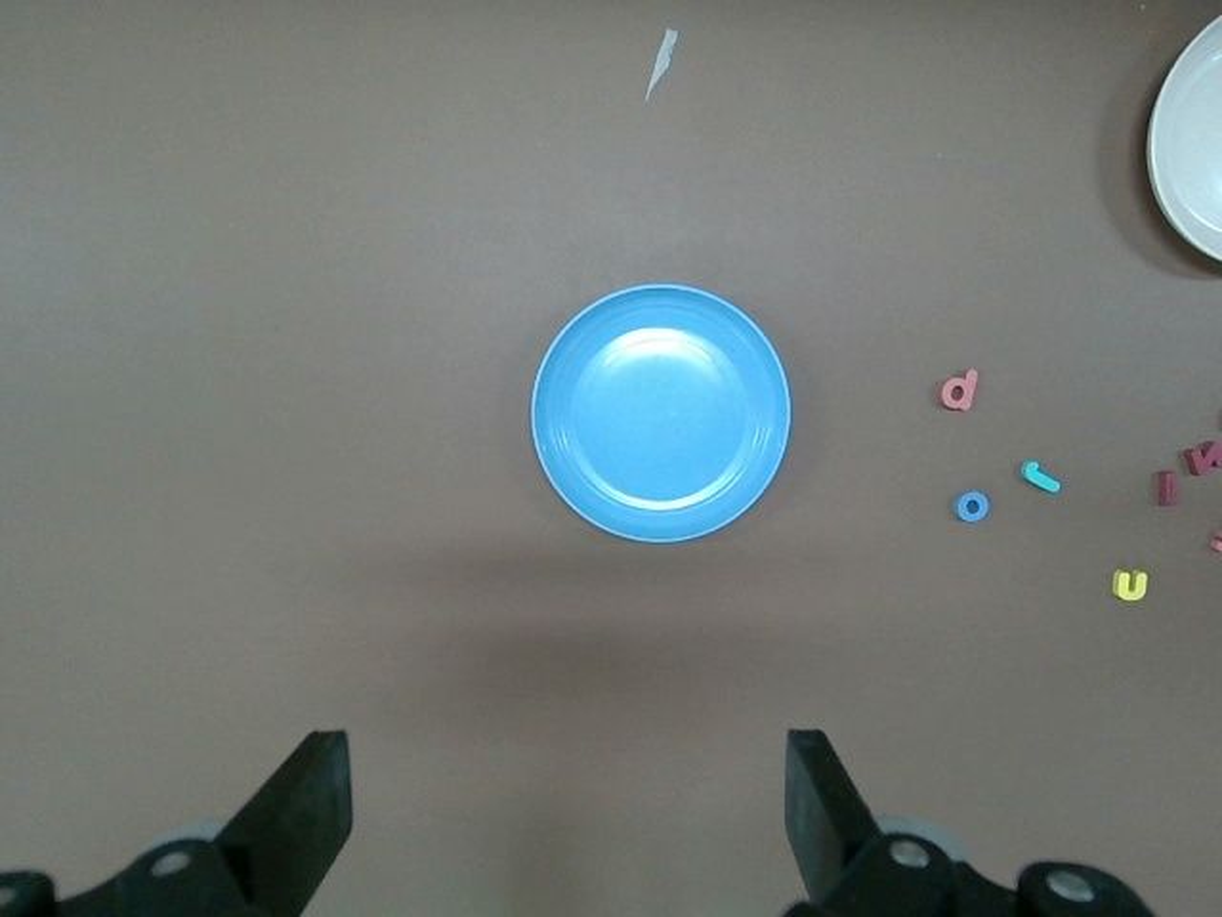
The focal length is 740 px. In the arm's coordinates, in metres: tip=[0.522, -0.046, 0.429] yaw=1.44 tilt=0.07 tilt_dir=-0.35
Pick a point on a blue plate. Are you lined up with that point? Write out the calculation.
Blue plate: pixel (657, 413)
Where the gripper would land: (612, 463)
Offset right in the image ≈ 0.036 m
Offset up in the image ≈ 0.038 m
Image right, in the arm's axes = (cos(yaw), sin(yaw)) = (cos(1.44), sin(1.44)) = (0.130, 0.991)
Image up, in the arm's axes = (-sin(yaw), cos(yaw)) = (-0.991, 0.130)
Move = offset right * image right + offset up * image up = 0.036 * (0.130, 0.991) + 0.038 * (-0.991, 0.130) = (-0.033, 0.041) m
Target = tip + move = (0.522, -0.046) + (-0.033, 0.041) = (0.489, -0.005) m
Length of the move = sqrt((-0.033)^2 + 0.041^2) = 0.053 m
Lined up (within 0.02 m)? 0.053 >= 0.02, so no
